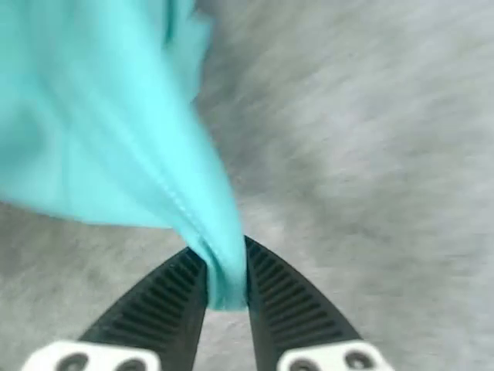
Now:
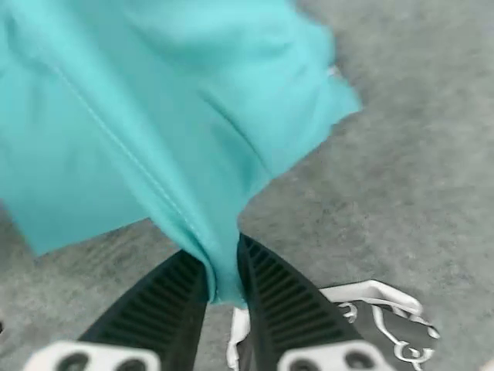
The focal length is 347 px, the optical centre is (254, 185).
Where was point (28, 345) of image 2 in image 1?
out of view
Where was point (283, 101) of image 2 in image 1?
out of view
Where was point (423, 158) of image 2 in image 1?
out of view
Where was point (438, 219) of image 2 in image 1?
out of view
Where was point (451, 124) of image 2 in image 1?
out of view
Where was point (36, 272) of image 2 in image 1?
out of view
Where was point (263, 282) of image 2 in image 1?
on the gripper
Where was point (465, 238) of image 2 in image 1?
out of view
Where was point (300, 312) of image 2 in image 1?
on the gripper
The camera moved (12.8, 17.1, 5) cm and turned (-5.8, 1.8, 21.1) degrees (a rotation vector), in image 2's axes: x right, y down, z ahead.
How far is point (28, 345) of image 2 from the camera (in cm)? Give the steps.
Match in image 1: out of view, so can't triangulate
Estimated depth: about 27.1 cm
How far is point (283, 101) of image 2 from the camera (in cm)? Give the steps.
Match in image 1: out of view, so can't triangulate
Estimated depth: about 23.3 cm
